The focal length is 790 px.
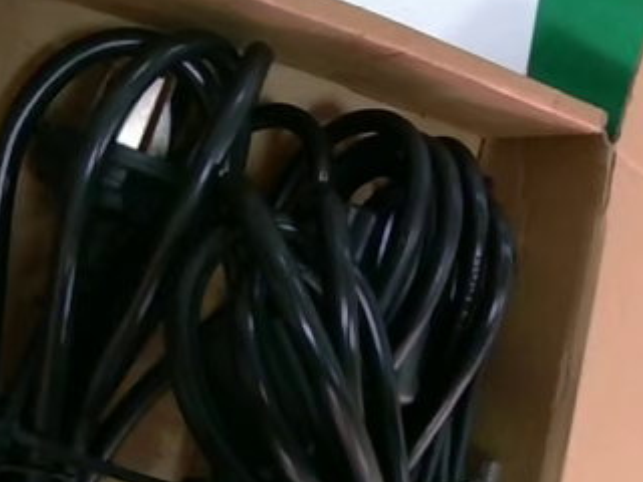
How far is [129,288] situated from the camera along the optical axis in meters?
0.179

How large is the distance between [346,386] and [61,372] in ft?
0.207

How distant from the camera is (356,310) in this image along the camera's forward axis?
0.549 feet

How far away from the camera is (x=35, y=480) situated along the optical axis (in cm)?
18.2

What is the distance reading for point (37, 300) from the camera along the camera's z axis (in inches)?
7.70

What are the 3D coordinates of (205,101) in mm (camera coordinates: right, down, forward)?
(-27, -33, 190)

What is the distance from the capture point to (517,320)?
0.246 m

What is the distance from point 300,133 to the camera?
20.9cm

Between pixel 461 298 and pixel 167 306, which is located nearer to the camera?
pixel 167 306

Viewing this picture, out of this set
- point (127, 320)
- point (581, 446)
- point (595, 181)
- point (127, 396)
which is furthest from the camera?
point (581, 446)

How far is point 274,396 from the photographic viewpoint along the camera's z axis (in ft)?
0.527

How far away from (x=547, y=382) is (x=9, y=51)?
0.171 metres

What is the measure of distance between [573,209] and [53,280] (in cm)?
14.6

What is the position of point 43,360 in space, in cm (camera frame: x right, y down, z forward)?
(-5.8, 2.5, 17.9)

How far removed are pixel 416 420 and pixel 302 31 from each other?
0.347 ft

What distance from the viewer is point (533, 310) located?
0.242 metres

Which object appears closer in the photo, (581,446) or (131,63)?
(131,63)

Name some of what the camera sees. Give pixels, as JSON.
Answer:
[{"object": "black cable bundles", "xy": [268, 348]}]
